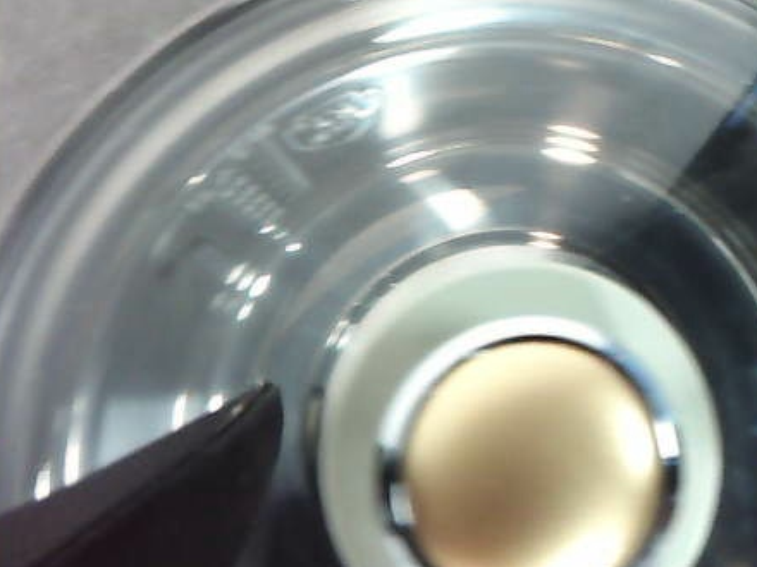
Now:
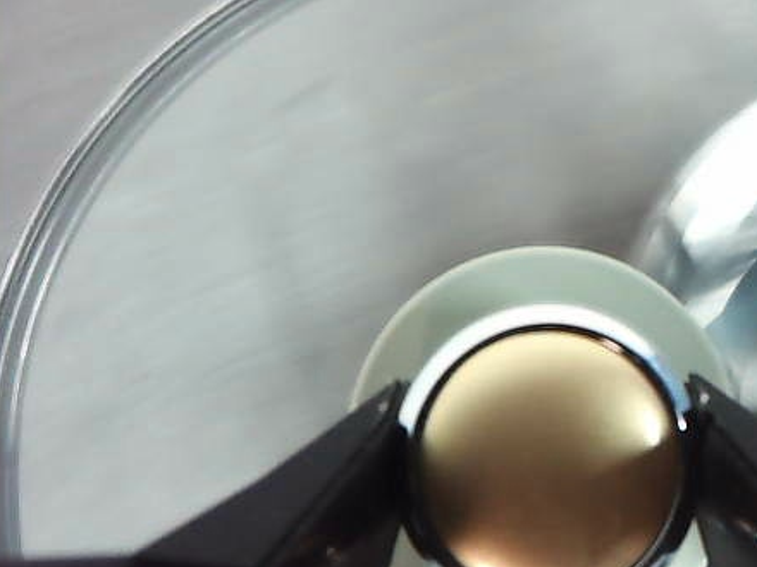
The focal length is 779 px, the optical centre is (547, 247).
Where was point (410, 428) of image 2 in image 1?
moved
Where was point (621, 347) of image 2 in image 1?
moved
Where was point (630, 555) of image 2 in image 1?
moved
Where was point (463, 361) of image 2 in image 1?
moved
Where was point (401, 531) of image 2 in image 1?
moved
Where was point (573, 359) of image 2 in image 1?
moved
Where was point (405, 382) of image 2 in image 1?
moved
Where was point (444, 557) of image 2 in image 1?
moved
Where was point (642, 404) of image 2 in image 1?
moved
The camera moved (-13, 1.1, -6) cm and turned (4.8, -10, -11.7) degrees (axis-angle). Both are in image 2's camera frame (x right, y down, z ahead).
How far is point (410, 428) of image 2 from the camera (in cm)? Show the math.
Match in image 1: it moved, so can't triangulate
Depth by eye ~ 12.2 cm
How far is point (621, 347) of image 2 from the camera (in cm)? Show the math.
Match in image 1: it moved, so can't triangulate
Depth by eye ~ 12.2 cm
